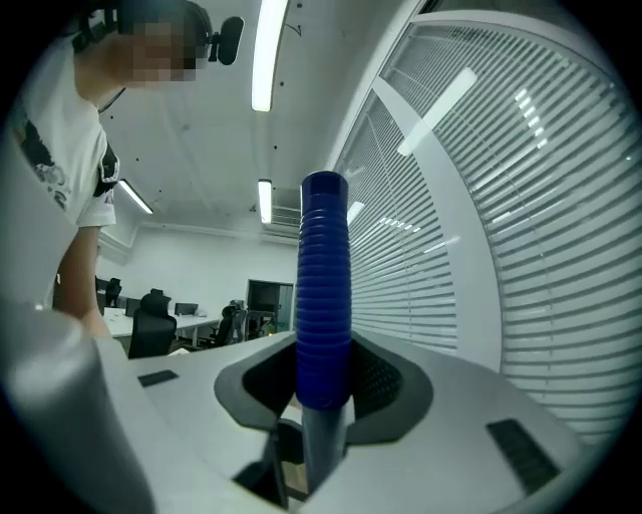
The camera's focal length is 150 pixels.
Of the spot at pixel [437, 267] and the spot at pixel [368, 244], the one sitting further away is the spot at pixel [368, 244].
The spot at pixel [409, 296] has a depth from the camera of 38.3cm.
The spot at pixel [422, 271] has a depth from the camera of 35.0cm.
